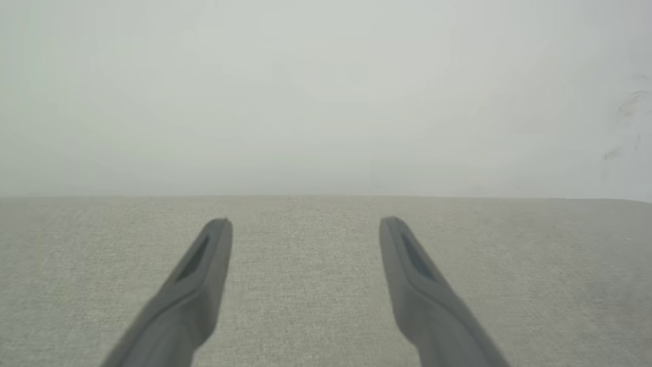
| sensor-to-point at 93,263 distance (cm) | 30.5 |
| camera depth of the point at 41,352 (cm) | 22.3 |
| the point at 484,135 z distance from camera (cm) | 67.1 |
